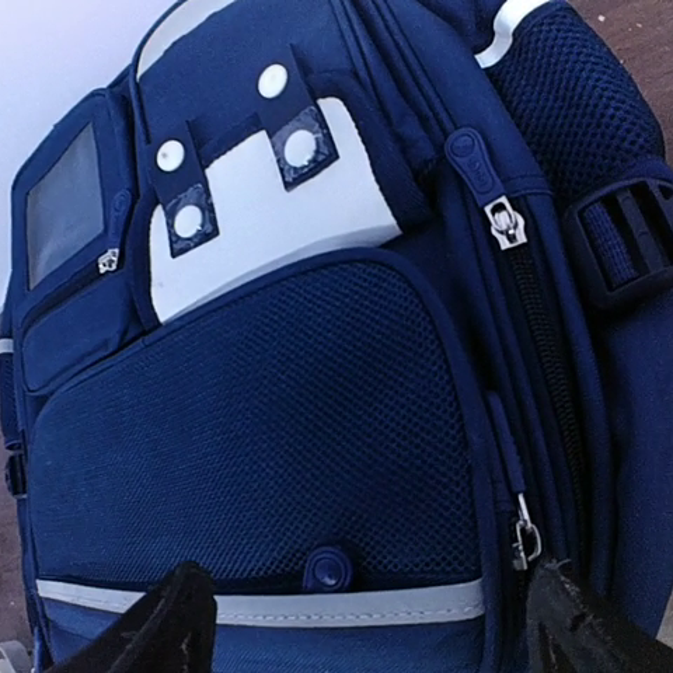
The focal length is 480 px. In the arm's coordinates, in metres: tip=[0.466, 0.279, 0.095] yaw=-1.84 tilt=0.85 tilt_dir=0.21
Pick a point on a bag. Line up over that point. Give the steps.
Bag: pixel (345, 342)
Going straight down, the gripper lands at: (403, 573)
Error right in the picture ≈ -0.016 m
Error up in the picture ≈ 0.062 m
Picture right, in the arm's axes = (cos(yaw), sin(yaw)) = (cos(-1.84), sin(-1.84)) = (-0.266, -0.964)
Picture up, in the arm's axes = (-sin(yaw), cos(yaw)) = (0.964, -0.266)
Move = error right × picture right + error up × picture up = -0.016 × (-0.266, -0.964) + 0.062 × (0.964, -0.266) = (0.064, -0.001) m
New position = tip + move = (0.466, 0.279) + (0.064, -0.001) = (0.530, 0.278) m
Distance to move = √(0.064² + (-0.001)²) = 0.064 m
Lined up already (within 0.02 m)? 0.064 ≥ 0.02, so no
